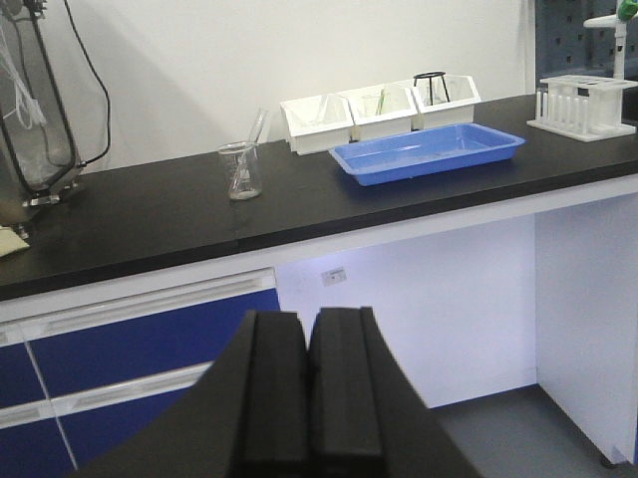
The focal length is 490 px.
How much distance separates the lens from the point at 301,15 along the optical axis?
1345 millimetres

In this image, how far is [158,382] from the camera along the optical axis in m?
0.807

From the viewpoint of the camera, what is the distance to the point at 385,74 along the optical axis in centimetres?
142.4

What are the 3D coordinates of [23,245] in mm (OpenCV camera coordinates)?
(-490, 46, 840)

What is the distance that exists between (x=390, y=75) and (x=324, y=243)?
829 mm

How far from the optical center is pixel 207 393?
0.083 m

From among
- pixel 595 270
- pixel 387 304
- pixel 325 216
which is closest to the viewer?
pixel 325 216

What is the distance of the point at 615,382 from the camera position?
1052mm

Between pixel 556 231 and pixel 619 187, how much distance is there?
343 millimetres

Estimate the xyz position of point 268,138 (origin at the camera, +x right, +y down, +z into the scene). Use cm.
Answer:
(-12.3, -23.4, 143.6)

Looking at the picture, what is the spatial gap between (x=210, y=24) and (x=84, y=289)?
0.864 m

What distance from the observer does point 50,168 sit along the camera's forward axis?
43.46 inches

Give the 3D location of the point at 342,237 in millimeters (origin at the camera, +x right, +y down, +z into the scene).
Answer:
(50, 30, 769)

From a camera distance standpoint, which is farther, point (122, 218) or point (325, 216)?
point (122, 218)

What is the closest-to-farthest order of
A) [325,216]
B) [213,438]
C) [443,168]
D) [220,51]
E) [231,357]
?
[213,438], [231,357], [325,216], [443,168], [220,51]

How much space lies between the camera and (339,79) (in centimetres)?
141.1

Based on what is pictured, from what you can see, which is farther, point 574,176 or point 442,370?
point 442,370

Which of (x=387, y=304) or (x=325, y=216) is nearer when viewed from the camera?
(x=325, y=216)

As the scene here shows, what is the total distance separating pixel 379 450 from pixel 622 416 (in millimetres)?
1244

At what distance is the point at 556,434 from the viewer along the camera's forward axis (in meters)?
1.239

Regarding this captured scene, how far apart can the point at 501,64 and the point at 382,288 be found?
77.8 centimetres

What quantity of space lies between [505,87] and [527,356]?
2.572 feet

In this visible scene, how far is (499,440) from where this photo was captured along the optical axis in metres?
1.247
